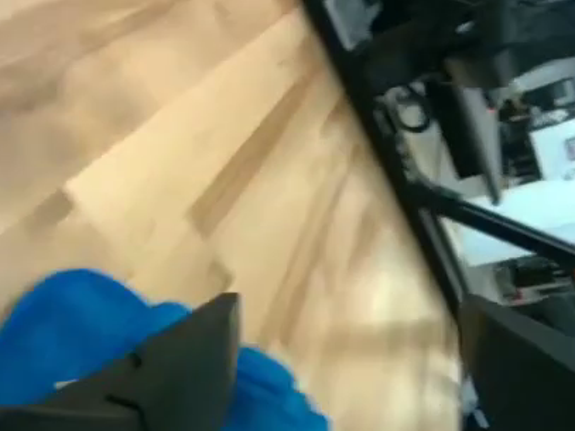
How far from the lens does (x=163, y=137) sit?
0.22 meters

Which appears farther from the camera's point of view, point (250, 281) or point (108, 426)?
point (250, 281)

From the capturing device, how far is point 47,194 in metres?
0.17

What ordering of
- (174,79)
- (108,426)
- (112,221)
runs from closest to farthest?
(108,426), (112,221), (174,79)

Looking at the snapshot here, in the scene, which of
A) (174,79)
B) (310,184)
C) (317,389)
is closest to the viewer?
(174,79)

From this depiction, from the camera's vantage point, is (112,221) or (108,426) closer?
(108,426)

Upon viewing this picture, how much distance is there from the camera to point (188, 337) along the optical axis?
3.16 inches

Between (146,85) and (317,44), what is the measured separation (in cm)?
23.7

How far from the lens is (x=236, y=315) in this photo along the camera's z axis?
10.1 centimetres

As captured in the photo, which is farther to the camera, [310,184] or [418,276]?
[418,276]

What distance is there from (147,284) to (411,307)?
1.086 ft

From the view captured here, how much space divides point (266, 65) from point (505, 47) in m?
0.20

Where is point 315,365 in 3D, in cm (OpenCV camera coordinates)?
(1.8, 9.4, 28.3)

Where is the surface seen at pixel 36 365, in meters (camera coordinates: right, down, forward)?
(-0.079, 0.048, 0.146)

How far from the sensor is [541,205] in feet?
11.67

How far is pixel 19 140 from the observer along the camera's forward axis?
162 mm

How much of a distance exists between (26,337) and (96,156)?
76mm

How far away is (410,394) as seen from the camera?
397 millimetres

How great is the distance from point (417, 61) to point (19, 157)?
1.187 ft

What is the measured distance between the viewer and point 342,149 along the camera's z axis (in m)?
0.41

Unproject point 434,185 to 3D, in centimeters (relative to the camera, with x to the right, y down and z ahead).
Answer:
(16.3, -3.3, 50.1)

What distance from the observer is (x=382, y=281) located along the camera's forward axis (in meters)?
0.41
